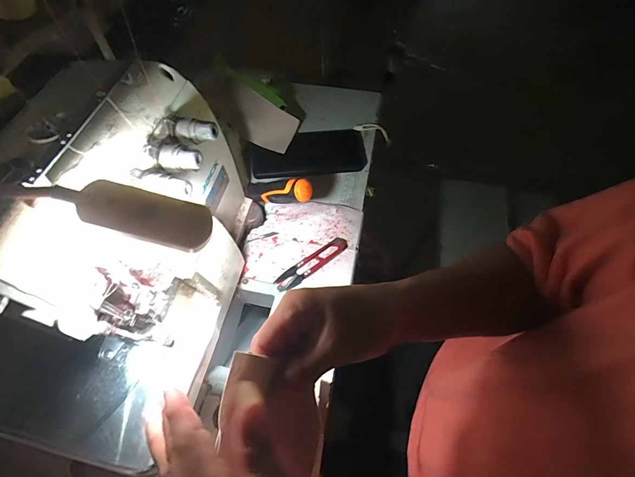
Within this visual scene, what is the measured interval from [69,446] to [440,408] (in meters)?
0.351

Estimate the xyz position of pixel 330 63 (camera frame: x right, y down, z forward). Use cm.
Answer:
(2.2, -29.9, 60.6)

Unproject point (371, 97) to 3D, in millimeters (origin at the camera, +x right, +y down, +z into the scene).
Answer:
(98, -257, 646)

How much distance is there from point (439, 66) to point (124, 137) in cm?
48.4

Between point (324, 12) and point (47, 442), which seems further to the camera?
point (324, 12)

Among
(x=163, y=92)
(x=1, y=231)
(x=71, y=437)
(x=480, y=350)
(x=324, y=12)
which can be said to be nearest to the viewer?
(x=1, y=231)

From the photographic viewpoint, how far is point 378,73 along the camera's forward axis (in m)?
0.623

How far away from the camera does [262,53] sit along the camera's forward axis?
2.217 ft

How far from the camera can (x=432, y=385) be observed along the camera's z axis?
0.431 metres

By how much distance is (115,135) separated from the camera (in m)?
0.267

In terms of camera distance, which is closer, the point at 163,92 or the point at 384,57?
the point at 163,92

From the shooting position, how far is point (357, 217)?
49.2 cm

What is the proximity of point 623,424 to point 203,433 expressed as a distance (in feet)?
0.785

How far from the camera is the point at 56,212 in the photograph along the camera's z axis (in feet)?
0.735

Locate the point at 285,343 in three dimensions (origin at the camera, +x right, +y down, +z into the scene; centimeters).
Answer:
(-2.0, 6.5, 22.0)

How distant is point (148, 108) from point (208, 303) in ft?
0.632

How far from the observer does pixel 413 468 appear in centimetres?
41.3

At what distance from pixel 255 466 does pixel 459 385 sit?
0.266 meters

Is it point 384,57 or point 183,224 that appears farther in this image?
point 384,57

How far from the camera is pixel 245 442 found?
0.183 meters

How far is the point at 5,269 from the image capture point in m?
0.201

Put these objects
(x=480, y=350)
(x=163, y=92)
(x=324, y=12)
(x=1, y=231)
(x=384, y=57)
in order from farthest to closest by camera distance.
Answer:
1. (x=384, y=57)
2. (x=324, y=12)
3. (x=480, y=350)
4. (x=163, y=92)
5. (x=1, y=231)

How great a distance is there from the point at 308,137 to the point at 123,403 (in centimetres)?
45.4
